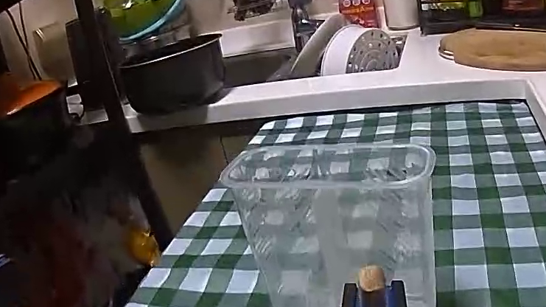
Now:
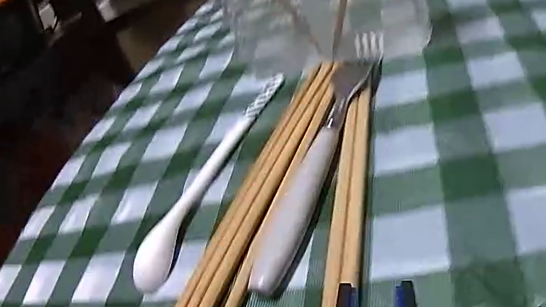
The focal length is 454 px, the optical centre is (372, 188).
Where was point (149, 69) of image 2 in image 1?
[177, 248]
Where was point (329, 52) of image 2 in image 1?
out of view
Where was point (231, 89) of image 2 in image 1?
out of view
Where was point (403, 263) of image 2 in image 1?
out of view
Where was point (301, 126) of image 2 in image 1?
out of view
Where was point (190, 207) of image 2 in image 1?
out of view
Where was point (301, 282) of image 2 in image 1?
out of view
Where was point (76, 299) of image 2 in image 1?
out of view
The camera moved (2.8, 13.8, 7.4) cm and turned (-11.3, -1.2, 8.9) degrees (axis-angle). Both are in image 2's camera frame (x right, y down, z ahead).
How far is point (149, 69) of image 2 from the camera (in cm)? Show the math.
In image 1: (177, 248)
Lens distortion: too large to triangulate
Depth by eye ≈ 45.1 cm
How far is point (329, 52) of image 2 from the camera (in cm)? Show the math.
In image 1: out of view, so can't triangulate
Depth by eye ≈ 31.2 cm
